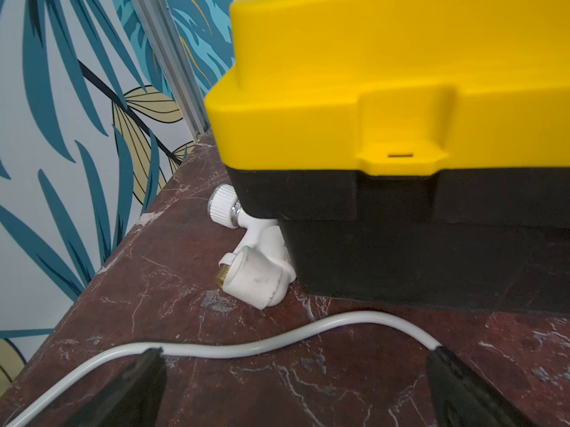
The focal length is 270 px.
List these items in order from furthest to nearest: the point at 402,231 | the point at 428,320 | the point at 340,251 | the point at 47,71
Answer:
the point at 47,71 → the point at 428,320 → the point at 340,251 → the point at 402,231

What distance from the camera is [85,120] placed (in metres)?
0.315

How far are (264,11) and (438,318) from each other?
7.76 inches

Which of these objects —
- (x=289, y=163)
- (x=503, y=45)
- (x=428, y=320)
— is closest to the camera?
(x=503, y=45)

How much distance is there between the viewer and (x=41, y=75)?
10.75 inches

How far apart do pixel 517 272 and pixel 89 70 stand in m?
0.432

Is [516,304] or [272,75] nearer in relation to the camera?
[272,75]

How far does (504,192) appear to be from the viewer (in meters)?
0.094

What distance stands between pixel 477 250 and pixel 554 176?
2.11 inches

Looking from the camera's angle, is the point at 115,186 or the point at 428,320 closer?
the point at 428,320

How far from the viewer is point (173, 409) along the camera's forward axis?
0.183 m

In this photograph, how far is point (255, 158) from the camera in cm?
10.6

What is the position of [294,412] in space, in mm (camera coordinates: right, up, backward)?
(6, -113, -168)

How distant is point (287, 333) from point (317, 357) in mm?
26

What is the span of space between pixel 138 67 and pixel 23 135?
0.573 ft

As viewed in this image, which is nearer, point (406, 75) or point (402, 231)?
point (406, 75)

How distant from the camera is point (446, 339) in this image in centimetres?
17.6

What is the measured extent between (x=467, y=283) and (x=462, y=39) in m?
0.127

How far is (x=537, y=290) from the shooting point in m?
0.146

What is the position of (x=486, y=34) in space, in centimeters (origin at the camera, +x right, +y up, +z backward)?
(5.7, 4.7, -7.3)

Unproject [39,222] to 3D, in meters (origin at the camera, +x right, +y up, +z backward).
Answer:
(-0.246, -0.008, -0.281)

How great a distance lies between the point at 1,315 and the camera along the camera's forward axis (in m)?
0.258

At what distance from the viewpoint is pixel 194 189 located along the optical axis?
33.9 cm
